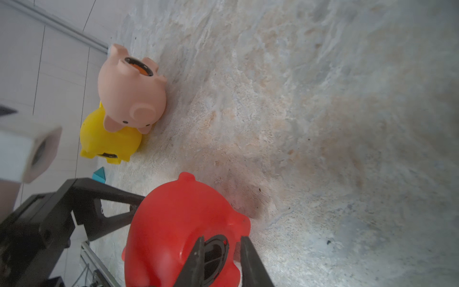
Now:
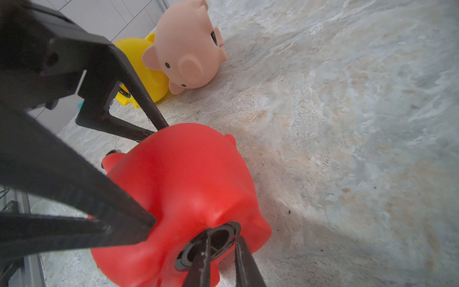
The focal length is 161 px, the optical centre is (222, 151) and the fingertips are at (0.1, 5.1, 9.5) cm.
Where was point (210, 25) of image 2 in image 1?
[135, 70]
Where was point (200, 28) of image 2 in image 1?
[129, 79]
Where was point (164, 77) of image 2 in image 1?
[131, 128]
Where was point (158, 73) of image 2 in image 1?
[125, 129]
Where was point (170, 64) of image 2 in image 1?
[126, 120]
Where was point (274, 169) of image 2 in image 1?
[238, 160]
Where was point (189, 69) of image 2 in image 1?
[142, 114]
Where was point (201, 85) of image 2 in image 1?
[161, 115]
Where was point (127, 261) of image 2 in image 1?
out of view
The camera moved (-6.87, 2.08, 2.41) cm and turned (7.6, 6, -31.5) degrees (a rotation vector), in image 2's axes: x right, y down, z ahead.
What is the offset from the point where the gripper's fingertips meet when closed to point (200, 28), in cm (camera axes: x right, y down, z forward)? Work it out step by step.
Same point in image 1: (129, 79)
Lens distortion: small, but non-square pixels can throw off triangulation
Depth ~ 22.1 cm
Right of the camera ~ -2.9 cm
Down from the camera ~ -15.8 cm
From the fingertips = (right, down, depth) - fingertips = (-2.9, -15.8, 22.1) - (0.1, 5.1, 9.5) = (-3.0, -20.9, 12.6) cm
Between the fingers? no
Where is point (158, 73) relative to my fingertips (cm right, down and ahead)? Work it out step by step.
Same point in image 1: (125, 129)
Lens distortion: small
Corrected for the turn = (125, 129) rotated by (-7.6, -6, 31.5) degrees = (126, 95)
Shift in x = 126 - 158 = -32 px
Pixels from centre = 126 - 222 = -96 px
Depth = (focal length * move right - pixels from centre * move ahead) / shift = (161 * (-6.87) - (-96) * 2.41) / (-32) = (-1106.07 - (-231.36)) / (-32) = -874.71 / (-32) = 27.3 cm
Right of the camera ~ -10.7 cm
Down from the camera ~ -12.4 cm
From the fingertips = (right, down, depth) - fingertips = (-10.7, -12.4, 27.3) - (0.1, 5.1, 9.5) = (-10.8, -17.5, 17.8) cm
Between the fingers? no
